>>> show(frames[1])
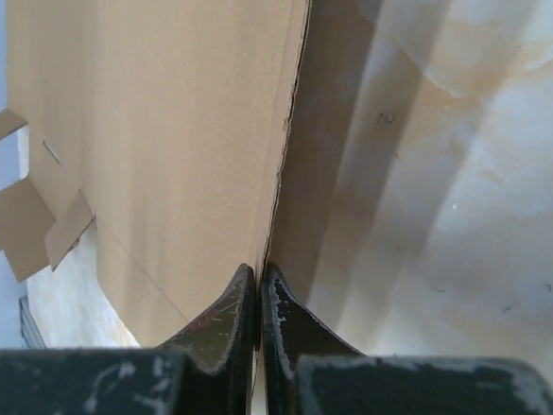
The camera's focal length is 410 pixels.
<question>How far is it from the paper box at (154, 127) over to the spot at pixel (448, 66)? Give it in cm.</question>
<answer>17.3</answer>
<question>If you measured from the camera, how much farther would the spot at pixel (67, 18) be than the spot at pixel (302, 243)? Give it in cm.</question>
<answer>15.8</answer>
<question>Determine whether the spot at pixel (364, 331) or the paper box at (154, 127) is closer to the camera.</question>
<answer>spot at pixel (364, 331)</answer>
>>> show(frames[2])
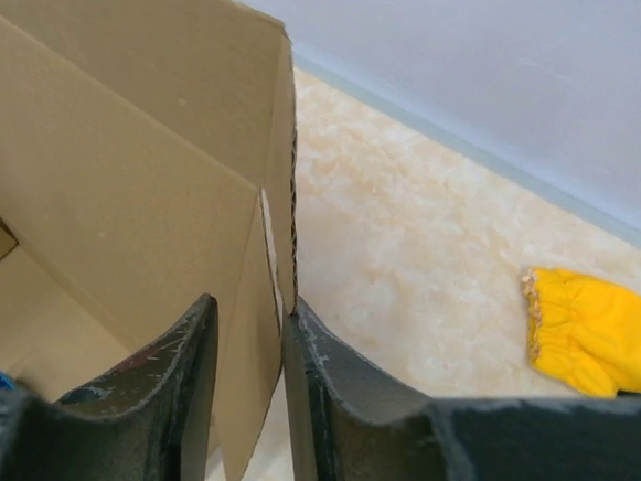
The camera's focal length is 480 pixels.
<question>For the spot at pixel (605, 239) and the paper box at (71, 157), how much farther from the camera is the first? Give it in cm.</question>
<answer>20.6</answer>
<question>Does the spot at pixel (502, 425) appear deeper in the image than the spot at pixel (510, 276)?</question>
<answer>Nope.</answer>
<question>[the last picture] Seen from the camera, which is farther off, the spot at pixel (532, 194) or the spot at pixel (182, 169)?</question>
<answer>spot at pixel (532, 194)</answer>
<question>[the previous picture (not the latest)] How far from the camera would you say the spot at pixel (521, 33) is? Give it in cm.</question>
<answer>10.2</answer>
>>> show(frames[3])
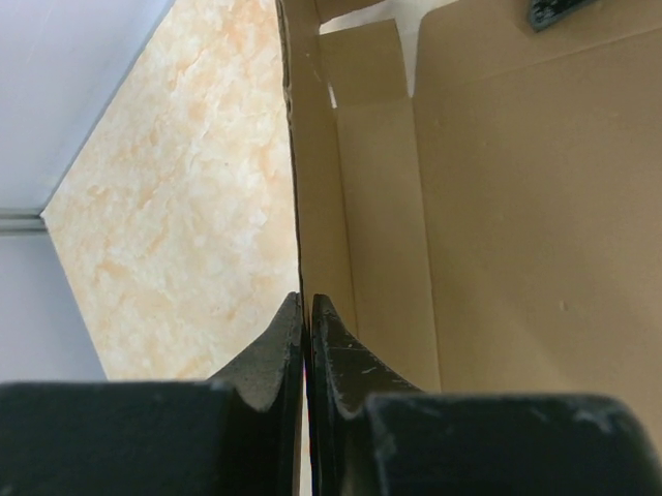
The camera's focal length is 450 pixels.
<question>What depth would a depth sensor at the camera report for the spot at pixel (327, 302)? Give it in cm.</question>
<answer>13.7</answer>
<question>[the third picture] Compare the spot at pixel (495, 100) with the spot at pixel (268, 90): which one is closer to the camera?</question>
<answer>spot at pixel (495, 100)</answer>
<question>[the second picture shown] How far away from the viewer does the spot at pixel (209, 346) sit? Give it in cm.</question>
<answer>11.3</answer>
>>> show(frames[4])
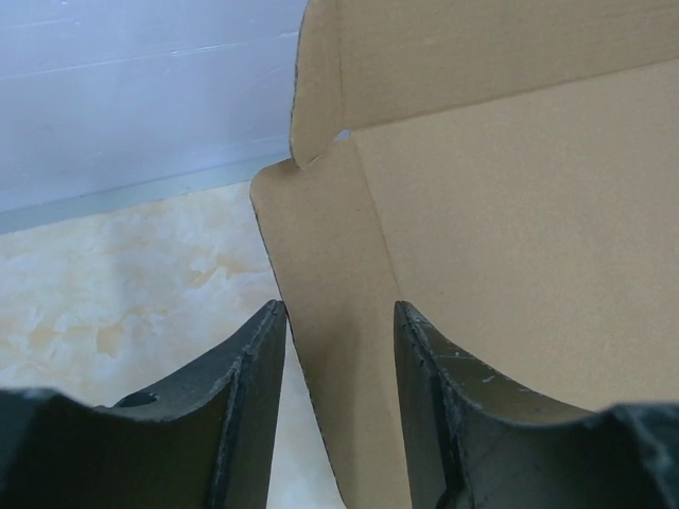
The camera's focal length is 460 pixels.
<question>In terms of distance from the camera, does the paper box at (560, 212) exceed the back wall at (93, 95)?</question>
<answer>Nope.</answer>
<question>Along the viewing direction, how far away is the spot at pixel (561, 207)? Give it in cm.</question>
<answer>21.2</answer>
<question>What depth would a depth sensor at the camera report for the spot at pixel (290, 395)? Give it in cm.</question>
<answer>26.9</answer>
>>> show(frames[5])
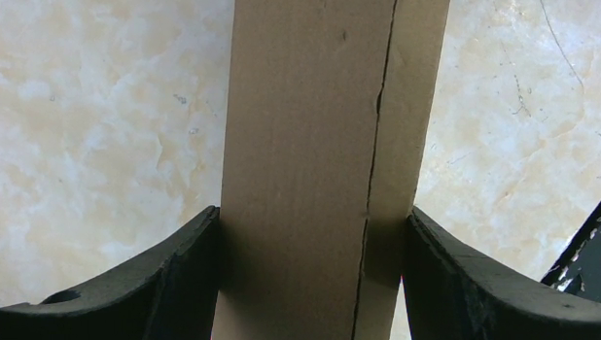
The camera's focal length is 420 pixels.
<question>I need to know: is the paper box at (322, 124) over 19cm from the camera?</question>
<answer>Nope.</answer>
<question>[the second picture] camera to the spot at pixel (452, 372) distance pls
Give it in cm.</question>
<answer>36.6</answer>
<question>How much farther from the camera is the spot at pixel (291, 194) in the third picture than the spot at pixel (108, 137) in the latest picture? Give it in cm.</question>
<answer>7.6</answer>
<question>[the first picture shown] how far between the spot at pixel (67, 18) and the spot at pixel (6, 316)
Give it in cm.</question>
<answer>57.0</answer>
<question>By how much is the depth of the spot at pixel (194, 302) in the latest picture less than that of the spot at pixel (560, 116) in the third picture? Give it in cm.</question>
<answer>17.4</answer>
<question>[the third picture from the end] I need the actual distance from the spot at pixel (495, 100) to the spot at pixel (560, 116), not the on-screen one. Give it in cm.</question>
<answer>4.1</answer>
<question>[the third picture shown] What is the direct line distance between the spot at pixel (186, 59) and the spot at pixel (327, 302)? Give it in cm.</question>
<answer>41.2</answer>
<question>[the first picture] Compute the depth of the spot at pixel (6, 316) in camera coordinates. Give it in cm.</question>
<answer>68.0</answer>
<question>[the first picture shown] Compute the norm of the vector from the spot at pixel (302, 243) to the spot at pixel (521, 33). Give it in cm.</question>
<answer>10.0</answer>
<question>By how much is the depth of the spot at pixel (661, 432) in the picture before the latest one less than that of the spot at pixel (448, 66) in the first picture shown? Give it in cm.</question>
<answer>8.4</answer>
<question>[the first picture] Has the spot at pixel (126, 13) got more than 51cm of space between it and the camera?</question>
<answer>Nope.</answer>
